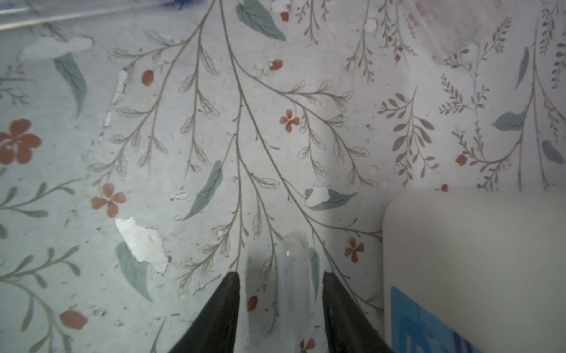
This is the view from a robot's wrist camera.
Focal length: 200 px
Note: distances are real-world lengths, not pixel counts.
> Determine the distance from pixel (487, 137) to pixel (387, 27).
Best guess: 0.114 metres.
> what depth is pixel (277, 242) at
About 0.116 metres from the camera.
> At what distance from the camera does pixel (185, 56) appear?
The depth is 0.110 metres.
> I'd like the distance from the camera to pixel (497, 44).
The depth is 0.163 metres.
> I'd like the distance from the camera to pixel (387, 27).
Its depth is about 0.140 metres.
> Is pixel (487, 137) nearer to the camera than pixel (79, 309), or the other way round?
It's pixel (79, 309).
